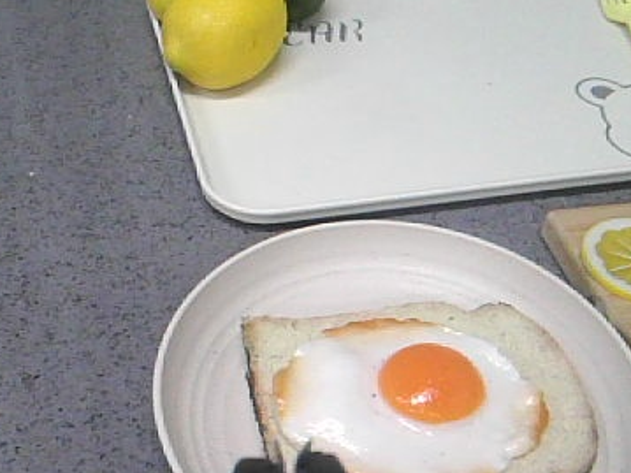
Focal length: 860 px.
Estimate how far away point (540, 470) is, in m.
0.327
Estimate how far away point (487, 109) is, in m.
0.534
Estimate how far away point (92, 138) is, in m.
0.489
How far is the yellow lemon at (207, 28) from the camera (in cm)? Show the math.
True size ≈ 7.3 cm
Endpoints: (162, 28), (285, 28)
Size in pixels = 285 − 162 = 123 px
Distance from the camera = focal length × true size ÷ size in pixels = 860 × 7.3 ÷ 123 = 51.0 cm
